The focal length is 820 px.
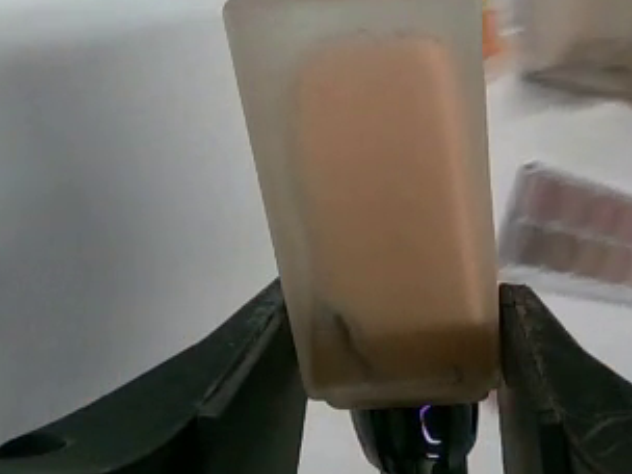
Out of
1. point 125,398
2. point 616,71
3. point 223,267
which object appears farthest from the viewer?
point 616,71

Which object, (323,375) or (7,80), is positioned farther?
(7,80)

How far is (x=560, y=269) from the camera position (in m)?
0.36

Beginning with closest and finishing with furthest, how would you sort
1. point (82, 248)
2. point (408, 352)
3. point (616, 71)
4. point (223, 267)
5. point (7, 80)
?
point (408, 352) < point (7, 80) < point (82, 248) < point (223, 267) < point (616, 71)

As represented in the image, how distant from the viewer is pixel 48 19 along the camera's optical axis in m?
0.23

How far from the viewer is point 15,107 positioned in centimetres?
22.8

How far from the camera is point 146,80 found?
0.24m

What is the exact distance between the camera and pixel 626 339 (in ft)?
1.32

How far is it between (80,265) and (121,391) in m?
0.16

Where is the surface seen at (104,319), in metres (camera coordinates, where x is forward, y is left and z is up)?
(0.259, 0.063, -0.025)

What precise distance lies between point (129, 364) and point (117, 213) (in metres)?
0.05

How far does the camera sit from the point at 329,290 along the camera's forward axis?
4.63 inches

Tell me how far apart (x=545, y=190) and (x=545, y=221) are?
0.046ft

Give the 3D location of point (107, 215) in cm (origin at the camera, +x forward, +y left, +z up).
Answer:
(24.9, 6.0, 0.7)

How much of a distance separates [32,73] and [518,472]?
174 millimetres

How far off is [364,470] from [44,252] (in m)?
0.16

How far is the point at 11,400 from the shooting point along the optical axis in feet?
0.83

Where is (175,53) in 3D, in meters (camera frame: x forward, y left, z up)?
(0.245, 0.040, 0.054)

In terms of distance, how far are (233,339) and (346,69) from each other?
3.9cm

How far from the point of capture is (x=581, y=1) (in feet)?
1.05

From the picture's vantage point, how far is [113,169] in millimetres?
247

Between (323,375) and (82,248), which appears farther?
(82,248)

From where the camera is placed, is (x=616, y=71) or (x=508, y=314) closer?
(x=508, y=314)
